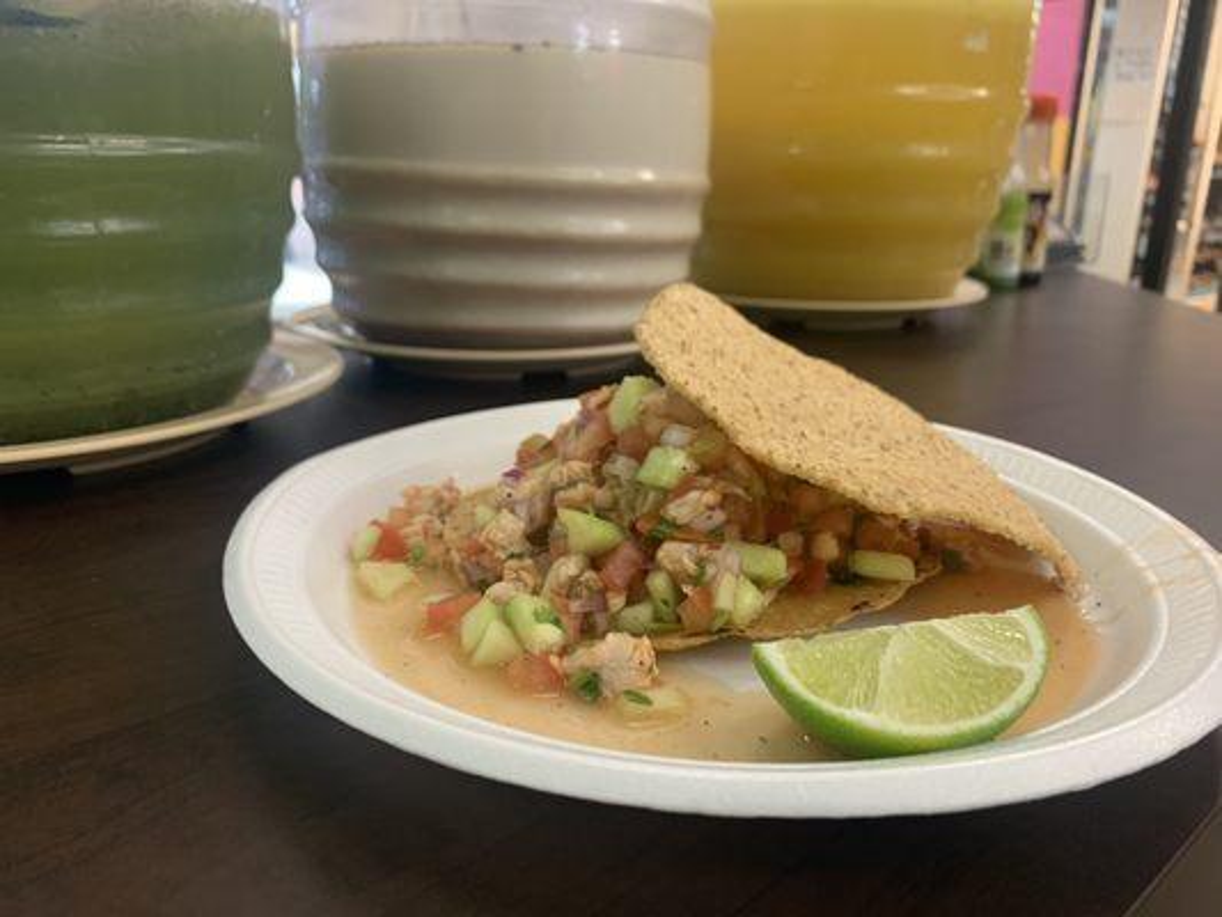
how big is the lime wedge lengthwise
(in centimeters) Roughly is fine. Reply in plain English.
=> The estimate for the length of the lime wedge is 5cm.
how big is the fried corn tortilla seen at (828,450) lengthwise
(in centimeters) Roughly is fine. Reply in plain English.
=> The estimate for the length of the fried corn tortilla seen at (828,450) is 13cm.
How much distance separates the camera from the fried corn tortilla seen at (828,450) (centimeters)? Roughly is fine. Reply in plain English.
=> The range from the camera to the fried corn tortilla seen at (828,450) is 40cm.
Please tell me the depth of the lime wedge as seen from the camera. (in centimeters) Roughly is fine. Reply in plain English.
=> In camera coordinates, the lime wedge has a depth of 33cm.
